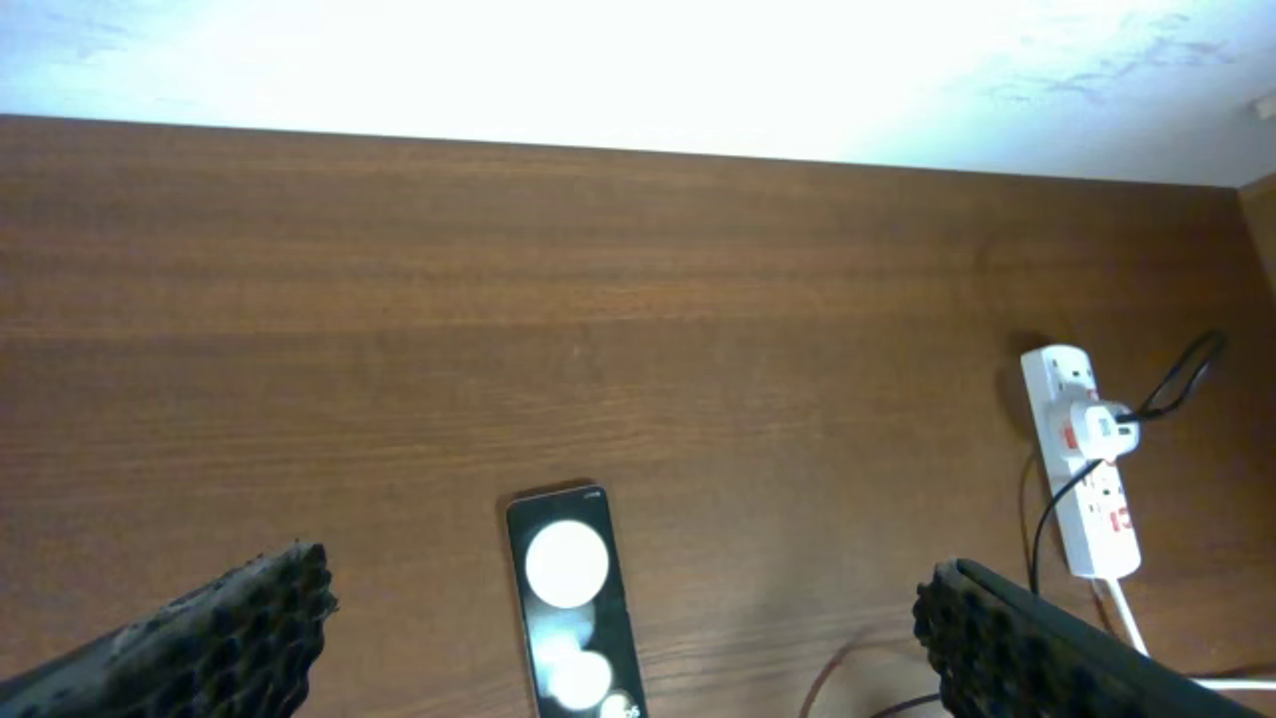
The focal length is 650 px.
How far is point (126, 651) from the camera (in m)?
0.063
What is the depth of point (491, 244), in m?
0.480
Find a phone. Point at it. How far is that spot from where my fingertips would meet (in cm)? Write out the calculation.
Where the fingertips would meet: pixel (633, 589), depth ≈ 9.5 cm
Phone: pixel (583, 657), depth ≈ 42.3 cm
Forward = object depth - fingertip depth = 42.3 - 9.5 = 32.8 cm
Right of the fingertips ≈ -3.6 cm
Down from the fingertips ≈ 16.1 cm
Distance = sqrt(forward^2 + right^2 + down^2) = sqrt(32.8^2 + (-3.6)^2 + 16.1^2) = 36.7 cm
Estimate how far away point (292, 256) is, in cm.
43.5
